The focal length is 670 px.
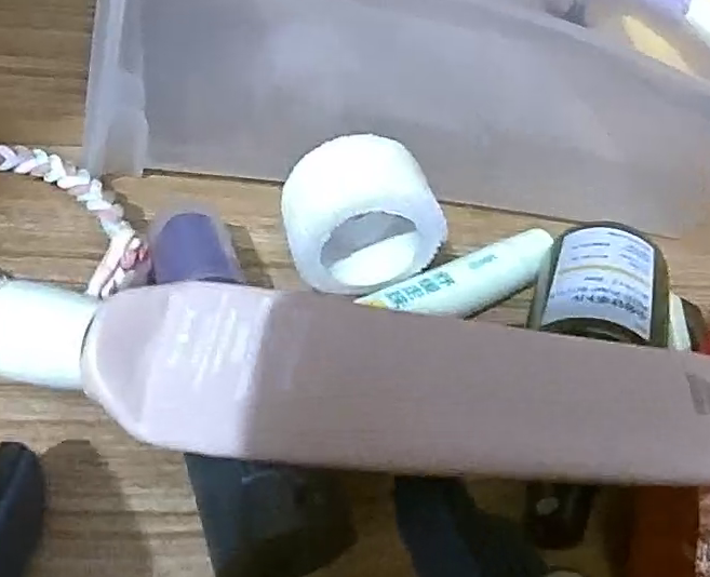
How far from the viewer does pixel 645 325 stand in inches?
6.03

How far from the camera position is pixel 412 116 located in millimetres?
189

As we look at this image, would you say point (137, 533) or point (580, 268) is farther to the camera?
point (580, 268)

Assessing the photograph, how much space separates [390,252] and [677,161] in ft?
0.448

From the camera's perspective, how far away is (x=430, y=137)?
0.649 ft

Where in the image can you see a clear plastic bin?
(396, 53)

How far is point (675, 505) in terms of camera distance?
144 millimetres

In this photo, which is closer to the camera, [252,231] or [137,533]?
[137,533]

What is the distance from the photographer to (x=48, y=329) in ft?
0.383

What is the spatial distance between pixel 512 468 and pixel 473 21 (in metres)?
0.121

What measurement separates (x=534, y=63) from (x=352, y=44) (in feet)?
0.182

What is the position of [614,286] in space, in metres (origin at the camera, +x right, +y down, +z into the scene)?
(0.067, 0.000, 0.162)

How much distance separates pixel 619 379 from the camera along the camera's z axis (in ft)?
0.331

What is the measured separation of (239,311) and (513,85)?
0.120 metres

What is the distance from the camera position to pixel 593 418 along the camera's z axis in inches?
3.72

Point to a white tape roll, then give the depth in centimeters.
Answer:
[363,215], 16.2 centimeters

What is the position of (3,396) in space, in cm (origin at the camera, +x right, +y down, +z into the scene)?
(-7.3, 2.3, 12.5)

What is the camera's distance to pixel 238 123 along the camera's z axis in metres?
0.176

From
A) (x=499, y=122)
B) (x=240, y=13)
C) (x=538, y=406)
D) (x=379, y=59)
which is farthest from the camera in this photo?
(x=499, y=122)

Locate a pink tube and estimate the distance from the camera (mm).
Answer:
(385, 388), 97 mm

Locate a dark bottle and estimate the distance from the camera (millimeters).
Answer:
[271, 528], 104 millimeters
